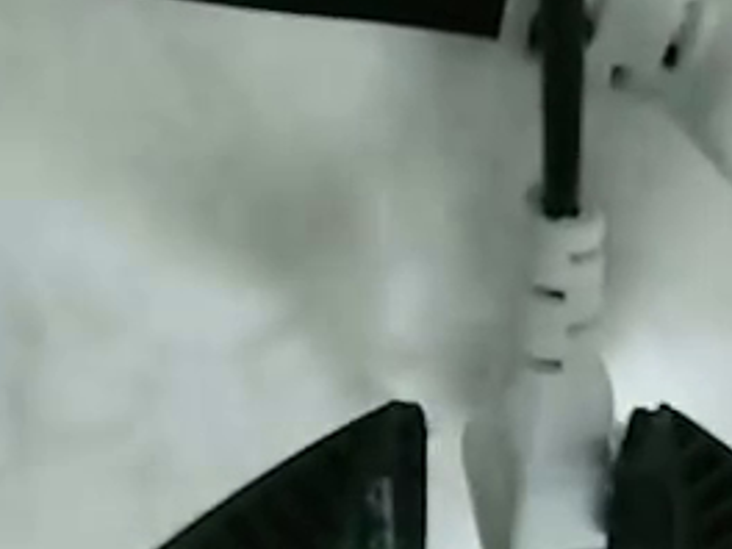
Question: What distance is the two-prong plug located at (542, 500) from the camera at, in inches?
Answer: 4.7 in

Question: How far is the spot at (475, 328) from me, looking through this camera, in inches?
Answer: 5.2 in

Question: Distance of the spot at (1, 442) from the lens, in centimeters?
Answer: 14.8 cm

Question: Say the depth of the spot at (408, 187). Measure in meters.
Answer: 0.124 m

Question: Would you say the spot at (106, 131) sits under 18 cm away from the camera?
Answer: Yes

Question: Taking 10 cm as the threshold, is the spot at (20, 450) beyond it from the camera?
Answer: Yes

